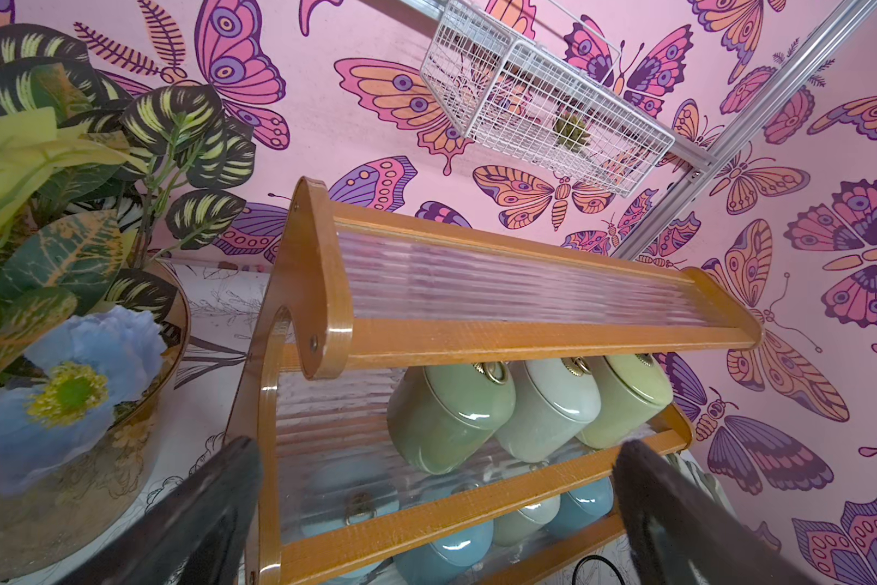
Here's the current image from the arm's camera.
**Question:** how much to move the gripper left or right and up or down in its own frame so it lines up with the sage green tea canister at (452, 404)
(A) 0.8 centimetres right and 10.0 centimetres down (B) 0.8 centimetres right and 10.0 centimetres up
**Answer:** A

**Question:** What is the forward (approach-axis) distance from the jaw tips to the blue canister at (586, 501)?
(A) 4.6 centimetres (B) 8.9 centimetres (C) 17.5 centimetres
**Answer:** C

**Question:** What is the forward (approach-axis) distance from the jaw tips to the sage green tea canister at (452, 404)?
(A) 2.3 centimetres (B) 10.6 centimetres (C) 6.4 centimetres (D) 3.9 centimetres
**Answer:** B

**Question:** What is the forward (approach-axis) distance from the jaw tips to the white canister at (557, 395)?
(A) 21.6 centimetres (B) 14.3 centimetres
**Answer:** B

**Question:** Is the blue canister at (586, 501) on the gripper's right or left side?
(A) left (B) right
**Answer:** B

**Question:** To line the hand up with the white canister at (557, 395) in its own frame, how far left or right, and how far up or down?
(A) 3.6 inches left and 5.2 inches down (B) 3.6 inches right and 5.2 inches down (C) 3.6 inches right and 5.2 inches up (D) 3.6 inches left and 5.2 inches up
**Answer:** B

